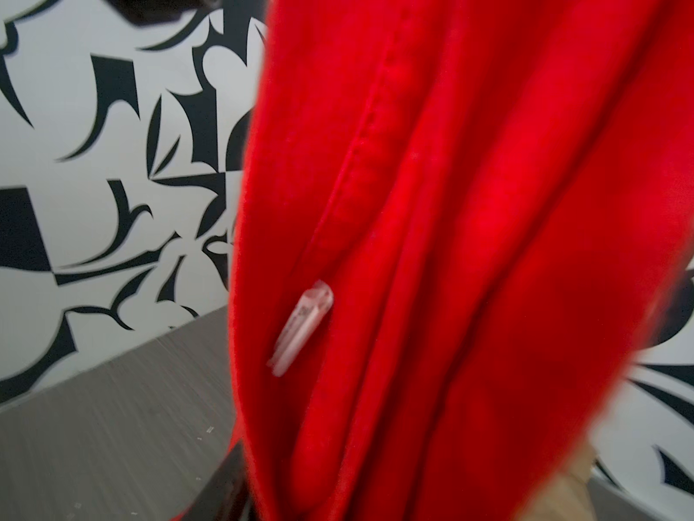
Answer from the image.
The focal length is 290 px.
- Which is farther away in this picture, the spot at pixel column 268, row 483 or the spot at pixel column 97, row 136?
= spot at pixel column 97, row 136
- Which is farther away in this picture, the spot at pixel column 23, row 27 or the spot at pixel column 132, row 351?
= spot at pixel column 132, row 351
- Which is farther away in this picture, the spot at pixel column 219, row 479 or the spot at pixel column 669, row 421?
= spot at pixel column 669, row 421
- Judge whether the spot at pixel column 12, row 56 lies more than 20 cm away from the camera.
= Yes.
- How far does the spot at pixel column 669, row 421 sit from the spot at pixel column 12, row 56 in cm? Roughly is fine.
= 103
